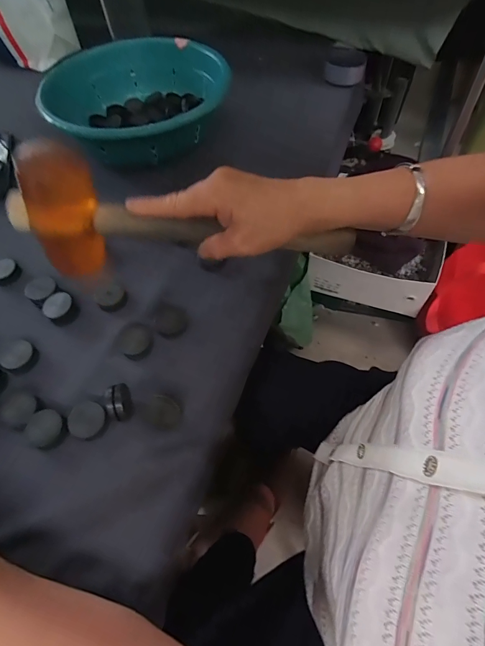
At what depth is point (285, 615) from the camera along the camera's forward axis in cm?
38.5

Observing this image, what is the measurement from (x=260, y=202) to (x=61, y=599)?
1.049 feet

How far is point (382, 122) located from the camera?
3.631ft

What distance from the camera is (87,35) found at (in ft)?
2.521

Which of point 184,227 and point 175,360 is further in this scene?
point 175,360

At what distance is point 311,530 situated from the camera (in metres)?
0.374

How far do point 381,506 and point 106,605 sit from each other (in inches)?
8.02

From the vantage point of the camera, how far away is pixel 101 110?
60.0cm

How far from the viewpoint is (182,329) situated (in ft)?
1.275

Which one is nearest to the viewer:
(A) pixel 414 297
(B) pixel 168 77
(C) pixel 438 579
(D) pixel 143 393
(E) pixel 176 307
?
(C) pixel 438 579

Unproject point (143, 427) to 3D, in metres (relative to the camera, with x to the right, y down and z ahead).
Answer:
(-0.090, 0.095, 0.330)

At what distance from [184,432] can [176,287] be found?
16.2 centimetres

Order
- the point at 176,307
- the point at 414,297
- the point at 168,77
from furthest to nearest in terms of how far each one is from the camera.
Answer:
1. the point at 414,297
2. the point at 168,77
3. the point at 176,307

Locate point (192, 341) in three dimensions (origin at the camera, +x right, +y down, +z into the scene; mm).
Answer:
(-53, 19, 384)

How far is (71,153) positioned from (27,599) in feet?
1.068

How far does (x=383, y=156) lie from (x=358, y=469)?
0.959m

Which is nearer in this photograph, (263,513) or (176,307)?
(176,307)

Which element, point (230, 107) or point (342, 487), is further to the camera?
point (230, 107)

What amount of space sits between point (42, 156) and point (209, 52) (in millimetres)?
411

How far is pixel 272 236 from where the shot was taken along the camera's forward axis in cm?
29.3

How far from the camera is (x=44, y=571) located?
0.908 ft

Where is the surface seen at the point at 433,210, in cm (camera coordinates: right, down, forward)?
(16.5, -9.8, 31.4)

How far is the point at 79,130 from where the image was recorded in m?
0.455
